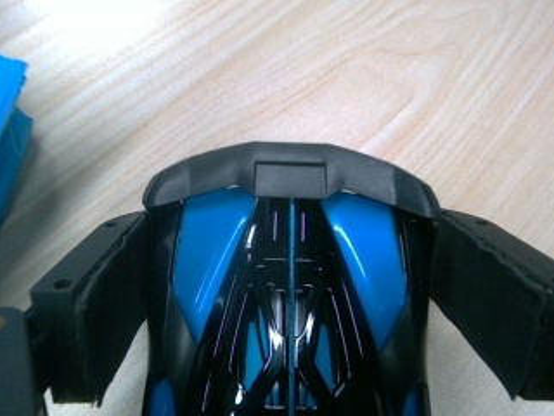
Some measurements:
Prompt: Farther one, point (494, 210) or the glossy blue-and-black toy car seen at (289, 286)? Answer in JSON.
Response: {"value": "point (494, 210)"}

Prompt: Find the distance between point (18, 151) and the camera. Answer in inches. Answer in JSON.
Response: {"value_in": 4}

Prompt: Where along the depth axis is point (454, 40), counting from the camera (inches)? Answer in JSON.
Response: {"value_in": 6}

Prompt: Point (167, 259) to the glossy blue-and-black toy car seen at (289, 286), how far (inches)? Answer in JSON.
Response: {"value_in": 1}

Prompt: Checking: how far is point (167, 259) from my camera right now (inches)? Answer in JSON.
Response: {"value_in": 3}

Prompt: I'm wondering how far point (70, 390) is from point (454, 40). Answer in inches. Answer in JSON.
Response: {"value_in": 7}

